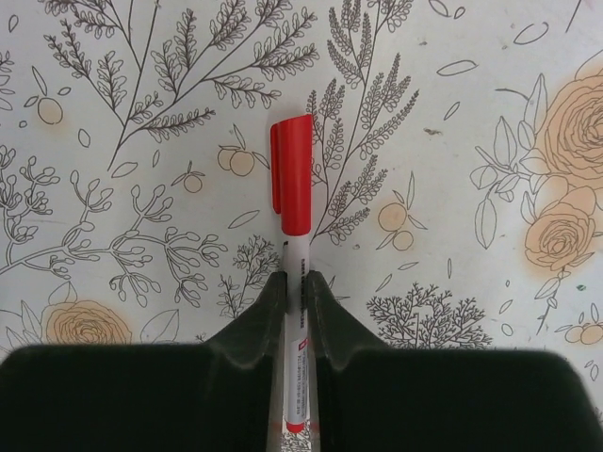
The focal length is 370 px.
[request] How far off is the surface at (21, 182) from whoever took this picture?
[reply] 13.9 cm
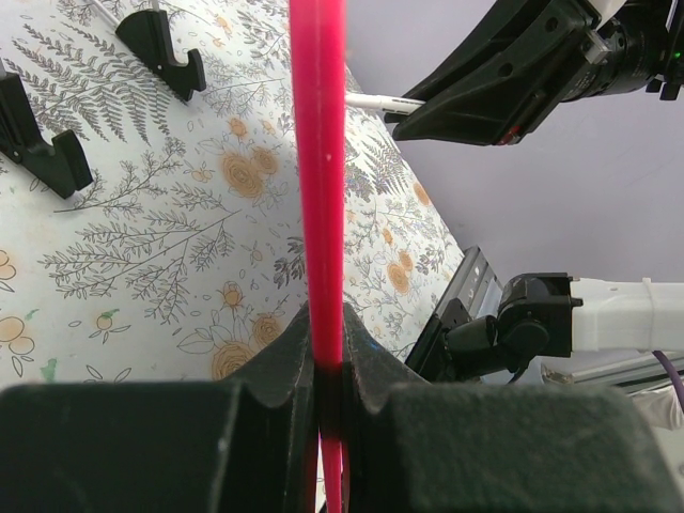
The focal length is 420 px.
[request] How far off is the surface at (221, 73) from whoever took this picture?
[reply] 40.6 cm
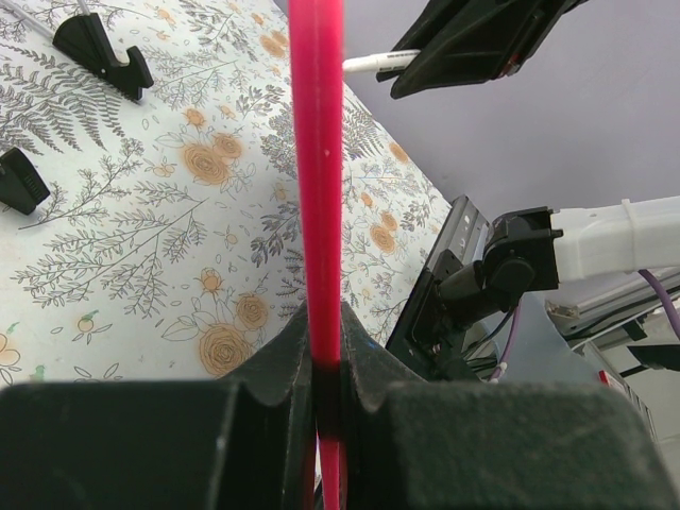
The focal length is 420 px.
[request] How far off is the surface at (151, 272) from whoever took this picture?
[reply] 28.1 cm
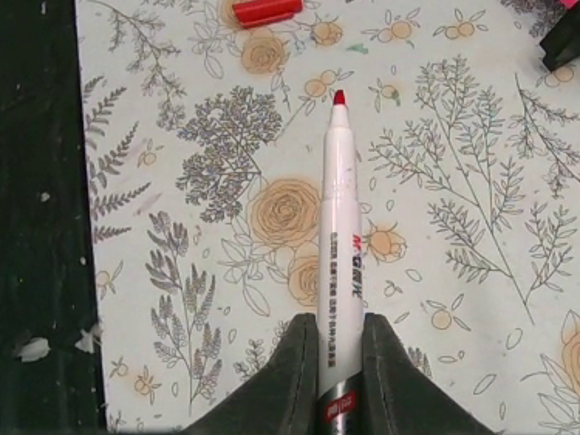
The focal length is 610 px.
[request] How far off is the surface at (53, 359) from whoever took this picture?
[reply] 32.0 cm
